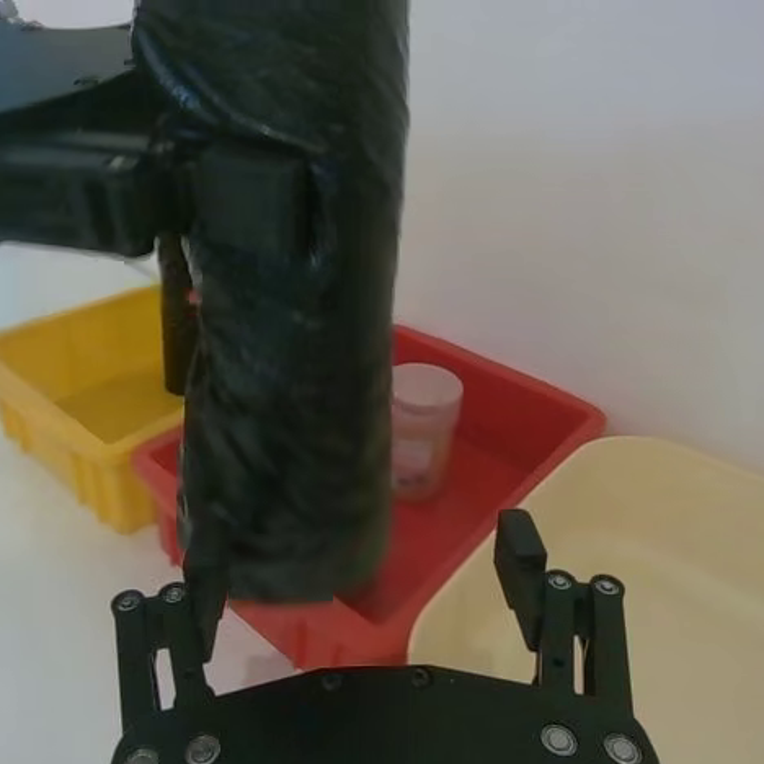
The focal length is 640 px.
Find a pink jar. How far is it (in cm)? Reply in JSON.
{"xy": [425, 390], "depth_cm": 39.2}
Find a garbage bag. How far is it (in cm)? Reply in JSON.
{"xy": [288, 404], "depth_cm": 13.4}
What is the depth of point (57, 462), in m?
0.405
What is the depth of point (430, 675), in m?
0.097
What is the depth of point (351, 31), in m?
0.112
